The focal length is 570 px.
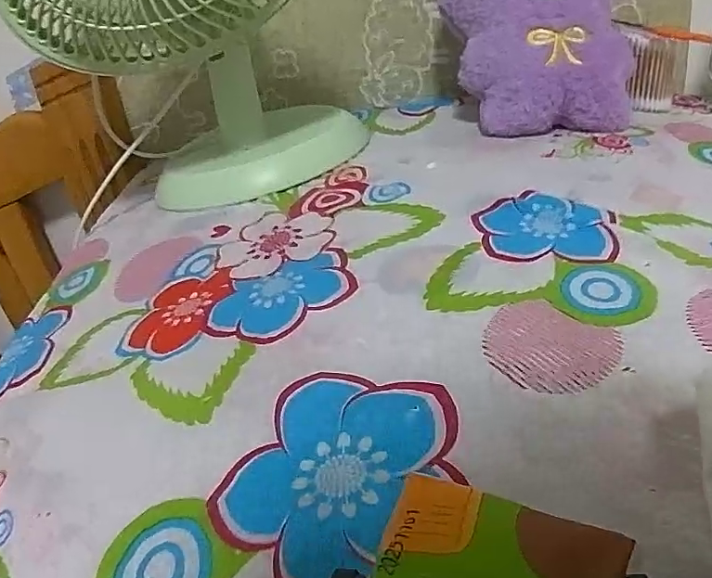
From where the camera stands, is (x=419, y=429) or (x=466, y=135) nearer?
(x=419, y=429)

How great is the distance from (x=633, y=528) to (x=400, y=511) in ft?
0.241

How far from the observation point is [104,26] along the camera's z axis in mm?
287

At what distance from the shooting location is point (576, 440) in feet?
0.544

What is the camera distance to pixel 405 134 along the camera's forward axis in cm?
44.9

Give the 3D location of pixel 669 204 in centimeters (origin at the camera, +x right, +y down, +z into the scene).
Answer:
(17.3, -5.7, 29.0)

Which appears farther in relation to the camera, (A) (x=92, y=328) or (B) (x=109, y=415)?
(A) (x=92, y=328)

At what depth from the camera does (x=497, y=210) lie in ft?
1.011

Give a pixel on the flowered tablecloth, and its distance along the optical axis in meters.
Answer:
(388, 271), 0.271 meters

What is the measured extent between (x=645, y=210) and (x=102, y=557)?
30.6cm

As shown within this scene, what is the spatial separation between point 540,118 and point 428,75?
0.166 m

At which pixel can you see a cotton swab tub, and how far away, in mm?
(653, 67), 429 mm

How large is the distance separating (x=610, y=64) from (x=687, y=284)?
23.8 cm

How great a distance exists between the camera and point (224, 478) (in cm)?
18.4

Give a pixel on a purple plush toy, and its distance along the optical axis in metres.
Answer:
(537, 39), 0.382 metres

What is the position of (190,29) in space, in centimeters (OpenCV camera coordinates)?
(-10.3, -15.7, 30.6)

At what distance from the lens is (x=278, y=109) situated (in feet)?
1.675

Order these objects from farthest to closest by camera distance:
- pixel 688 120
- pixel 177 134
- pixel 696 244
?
pixel 177 134, pixel 688 120, pixel 696 244

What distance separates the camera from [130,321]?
288 mm

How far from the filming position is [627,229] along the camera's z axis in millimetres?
271
